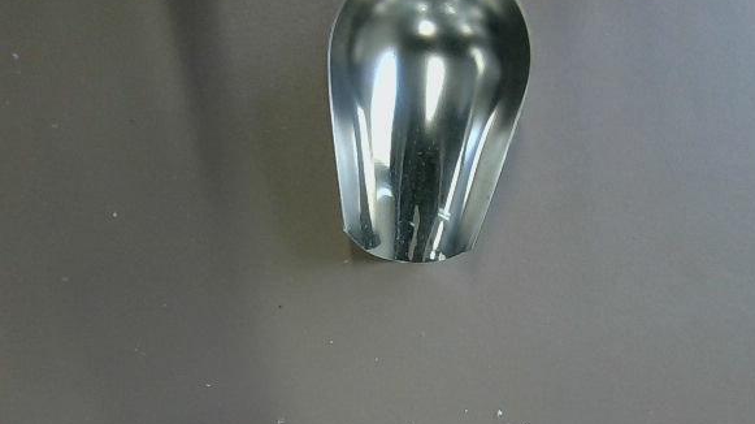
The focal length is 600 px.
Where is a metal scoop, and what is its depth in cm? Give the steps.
Position in the image: (429, 120)
Opposite edges: (330, 122), (516, 122)
Apparent span = 516 - 330 = 186 px
True span ≈ 9.6 cm
Depth = focal length * true span / apparent span = 600 * 9.6 / 186 = 31.0 cm
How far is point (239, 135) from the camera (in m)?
0.32
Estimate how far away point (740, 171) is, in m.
0.35
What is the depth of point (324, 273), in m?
0.33
